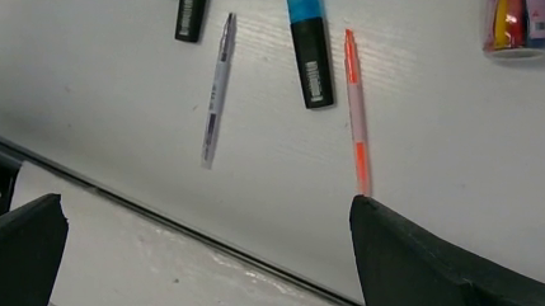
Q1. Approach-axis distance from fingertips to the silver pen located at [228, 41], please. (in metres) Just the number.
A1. 0.284

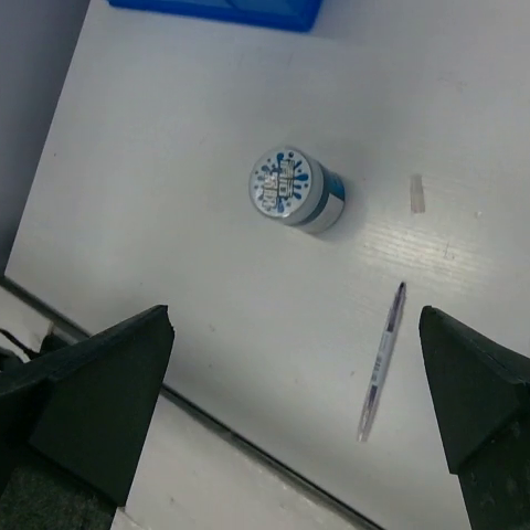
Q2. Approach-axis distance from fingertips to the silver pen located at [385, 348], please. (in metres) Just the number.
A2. 0.105

